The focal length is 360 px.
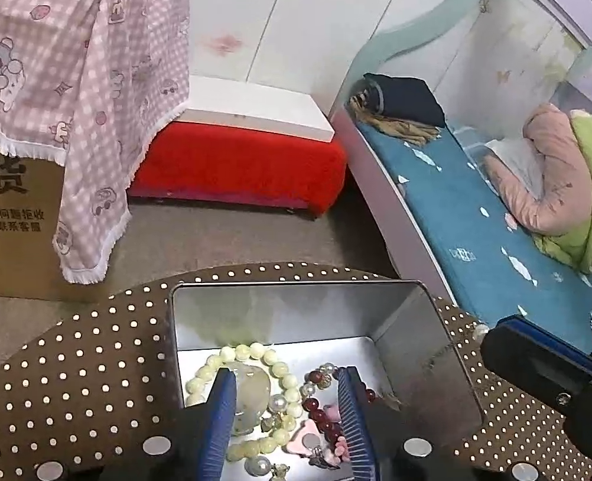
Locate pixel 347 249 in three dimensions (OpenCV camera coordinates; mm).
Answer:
(202, 32, 1444)

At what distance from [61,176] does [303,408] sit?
26.98 inches

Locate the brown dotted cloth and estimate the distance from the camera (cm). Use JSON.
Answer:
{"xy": [81, 393], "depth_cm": 16.1}

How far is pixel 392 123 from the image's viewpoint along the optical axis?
1.270 meters

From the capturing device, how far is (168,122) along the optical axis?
1.011 m

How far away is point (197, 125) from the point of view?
1.074 metres

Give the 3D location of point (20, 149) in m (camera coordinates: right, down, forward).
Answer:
(-0.446, -0.165, 0.462)

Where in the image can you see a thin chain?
(480,333)

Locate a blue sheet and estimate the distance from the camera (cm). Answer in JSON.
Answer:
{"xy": [454, 221], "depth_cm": 103.7}

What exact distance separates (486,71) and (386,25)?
1.890 feet

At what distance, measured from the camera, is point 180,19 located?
3.081 feet

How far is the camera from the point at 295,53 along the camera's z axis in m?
1.294

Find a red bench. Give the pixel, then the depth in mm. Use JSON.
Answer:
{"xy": [241, 163], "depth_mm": 1191}

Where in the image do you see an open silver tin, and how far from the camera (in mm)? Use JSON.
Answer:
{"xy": [288, 289], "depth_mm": 175}

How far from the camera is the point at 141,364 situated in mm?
186

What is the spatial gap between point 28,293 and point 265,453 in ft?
3.269

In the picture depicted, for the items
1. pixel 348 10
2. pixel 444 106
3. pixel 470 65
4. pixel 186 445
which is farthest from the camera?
pixel 444 106

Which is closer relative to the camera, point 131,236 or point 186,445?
point 186,445

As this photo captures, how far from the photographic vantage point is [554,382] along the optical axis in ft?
0.307

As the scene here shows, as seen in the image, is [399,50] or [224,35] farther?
[399,50]

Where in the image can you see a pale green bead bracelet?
(253, 352)

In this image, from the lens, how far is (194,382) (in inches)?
7.14

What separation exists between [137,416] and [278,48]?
54.40 inches
